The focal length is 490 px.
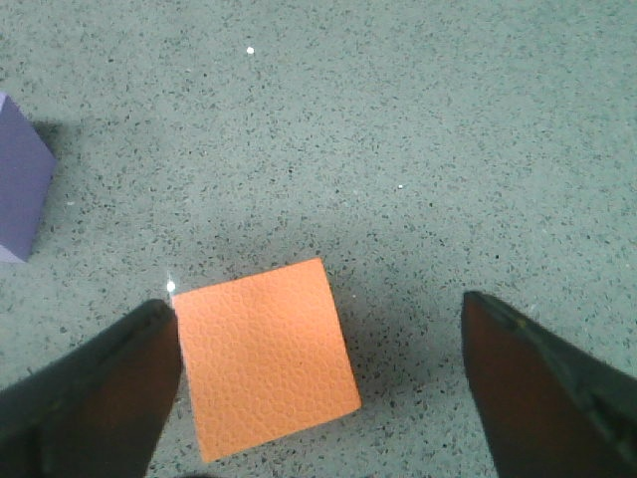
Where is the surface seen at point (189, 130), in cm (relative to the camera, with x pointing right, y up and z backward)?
(-7.6, 5.0, -28.6)

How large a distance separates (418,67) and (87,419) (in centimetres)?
29.8

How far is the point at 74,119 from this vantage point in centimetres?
27.9

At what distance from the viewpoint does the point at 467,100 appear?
0.32 metres

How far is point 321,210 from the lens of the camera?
27.6 cm

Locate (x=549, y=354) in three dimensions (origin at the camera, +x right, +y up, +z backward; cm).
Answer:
(3.9, -2.3, -8.3)

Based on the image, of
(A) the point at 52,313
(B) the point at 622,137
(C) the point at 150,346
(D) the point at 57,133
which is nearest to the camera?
(C) the point at 150,346

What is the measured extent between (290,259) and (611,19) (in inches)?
11.97

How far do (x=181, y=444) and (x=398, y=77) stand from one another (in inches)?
9.65

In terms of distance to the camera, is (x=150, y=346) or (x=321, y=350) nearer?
(x=150, y=346)

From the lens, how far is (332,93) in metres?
0.31

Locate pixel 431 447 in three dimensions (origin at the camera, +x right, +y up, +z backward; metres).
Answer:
(0.053, -0.109, -0.233)

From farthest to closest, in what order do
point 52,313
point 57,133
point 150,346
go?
1. point 57,133
2. point 52,313
3. point 150,346

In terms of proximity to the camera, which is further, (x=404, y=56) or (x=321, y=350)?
(x=404, y=56)

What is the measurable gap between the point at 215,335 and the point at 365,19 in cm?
24.6

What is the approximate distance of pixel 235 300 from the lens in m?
0.19

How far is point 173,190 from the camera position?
27.0 centimetres

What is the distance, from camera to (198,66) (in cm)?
30.5

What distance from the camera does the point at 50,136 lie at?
0.27 meters

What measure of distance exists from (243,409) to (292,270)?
0.178 ft

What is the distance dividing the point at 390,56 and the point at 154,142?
16.2 centimetres

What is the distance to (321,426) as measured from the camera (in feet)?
0.76

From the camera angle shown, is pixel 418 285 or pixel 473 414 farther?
pixel 418 285
